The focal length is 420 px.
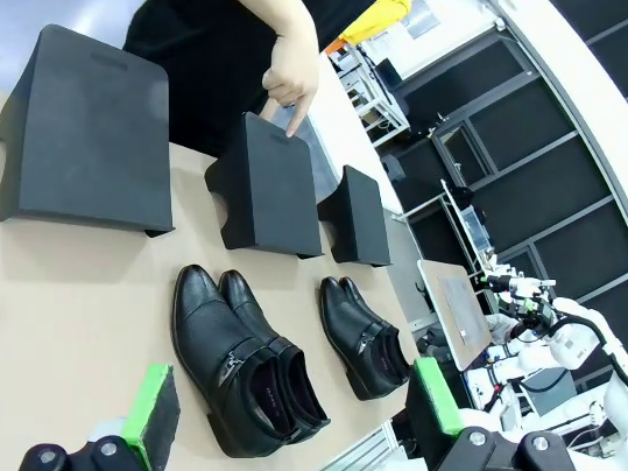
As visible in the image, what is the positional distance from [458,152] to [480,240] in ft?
3.881

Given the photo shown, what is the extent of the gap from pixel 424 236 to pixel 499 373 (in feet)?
11.812

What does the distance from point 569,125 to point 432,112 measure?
1.878m

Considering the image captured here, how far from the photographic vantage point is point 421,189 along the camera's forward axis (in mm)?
5614

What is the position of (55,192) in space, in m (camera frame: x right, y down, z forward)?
(-0.270, -0.047, 0.384)

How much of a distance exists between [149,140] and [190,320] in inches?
9.47

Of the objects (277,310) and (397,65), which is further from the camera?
(397,65)

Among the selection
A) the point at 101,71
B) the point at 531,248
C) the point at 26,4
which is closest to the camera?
the point at 101,71

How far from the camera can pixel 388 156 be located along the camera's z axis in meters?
5.244

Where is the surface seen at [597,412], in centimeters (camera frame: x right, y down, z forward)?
(199.5, 119.4, 229.3)

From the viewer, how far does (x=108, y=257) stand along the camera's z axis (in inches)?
19.27

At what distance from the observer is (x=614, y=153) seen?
3.633 metres

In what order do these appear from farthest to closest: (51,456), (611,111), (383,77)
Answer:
(383,77) → (611,111) → (51,456)

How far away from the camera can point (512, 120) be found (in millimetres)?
4755

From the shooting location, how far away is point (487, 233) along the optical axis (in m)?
4.916

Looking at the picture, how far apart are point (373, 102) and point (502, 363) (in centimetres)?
323.4

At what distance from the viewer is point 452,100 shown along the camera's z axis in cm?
528.7

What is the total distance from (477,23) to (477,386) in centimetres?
478.5

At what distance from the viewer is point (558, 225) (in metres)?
4.311

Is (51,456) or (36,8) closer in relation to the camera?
(51,456)

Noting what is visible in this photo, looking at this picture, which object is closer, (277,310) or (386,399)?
(277,310)

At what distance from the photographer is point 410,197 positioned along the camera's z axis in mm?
5691

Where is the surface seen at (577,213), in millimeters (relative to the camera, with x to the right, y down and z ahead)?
(3000, -275, 4166)
